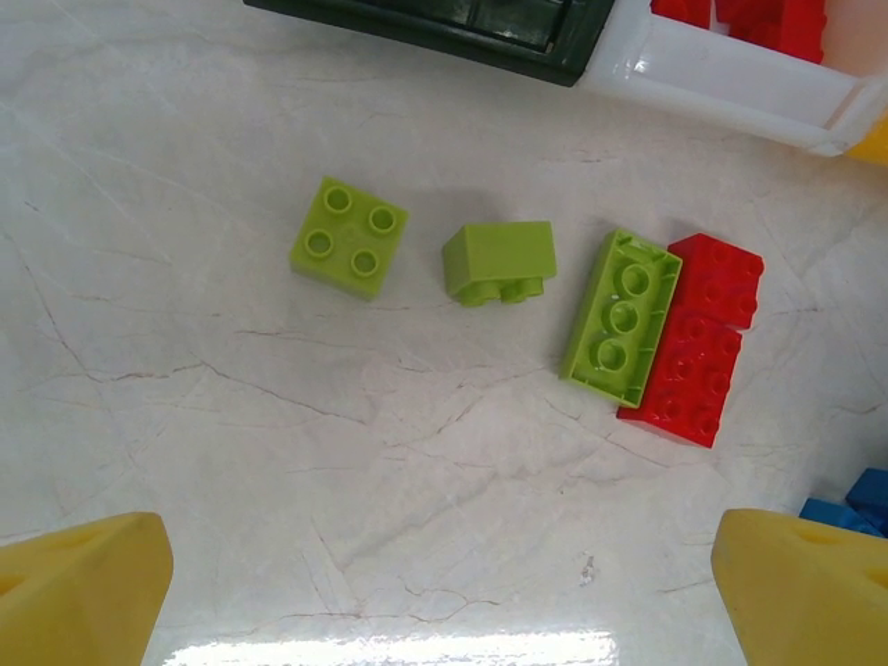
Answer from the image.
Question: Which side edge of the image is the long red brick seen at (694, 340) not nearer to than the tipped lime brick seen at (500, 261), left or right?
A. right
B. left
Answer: B

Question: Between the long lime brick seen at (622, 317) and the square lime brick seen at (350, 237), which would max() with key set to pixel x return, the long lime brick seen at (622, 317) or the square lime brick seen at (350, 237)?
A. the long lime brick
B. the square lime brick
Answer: A

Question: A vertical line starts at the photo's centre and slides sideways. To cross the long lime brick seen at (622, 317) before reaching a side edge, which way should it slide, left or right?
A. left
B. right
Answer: B

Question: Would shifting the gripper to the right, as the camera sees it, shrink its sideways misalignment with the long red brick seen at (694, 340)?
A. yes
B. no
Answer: A

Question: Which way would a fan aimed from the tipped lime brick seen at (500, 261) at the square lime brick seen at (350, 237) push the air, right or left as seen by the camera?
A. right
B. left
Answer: B

